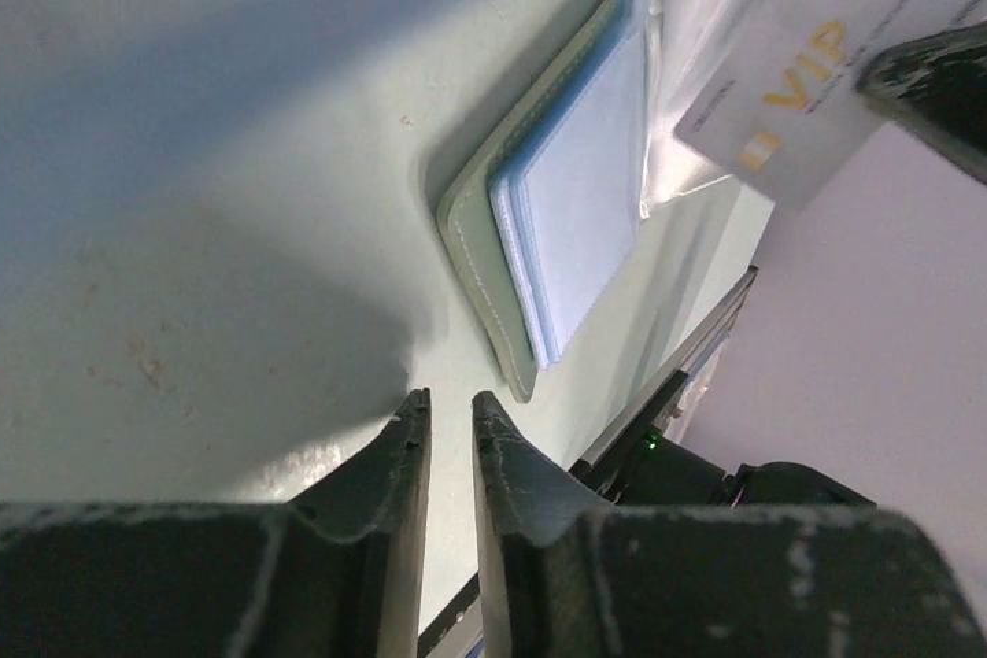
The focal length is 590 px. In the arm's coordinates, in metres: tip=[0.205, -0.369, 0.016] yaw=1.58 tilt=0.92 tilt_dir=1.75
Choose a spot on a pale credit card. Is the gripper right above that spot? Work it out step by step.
Pale credit card: pixel (779, 122)
Where the gripper would land: (419, 386)
Error right in the image ~ 0.128 m
Error up in the image ~ 0.039 m
Image right, in the arm's axes = (cos(yaw), sin(yaw)) = (cos(1.58), sin(1.58)) = (-0.009, 1.000)
Image up, in the arm's axes = (-sin(yaw), cos(yaw)) = (-1.000, -0.009)
Move = error right * image right + error up * image up = 0.128 * (-0.009, 1.000) + 0.039 * (-1.000, -0.009) = (-0.040, 0.128) m
Goal = tip + move = (0.205, -0.369) + (-0.040, 0.128) = (0.165, -0.241) m
Distance to move = sqrt((-0.040)**2 + 0.128**2) = 0.134 m
Lined up (within 0.02 m)? 0.134 >= 0.02, so no
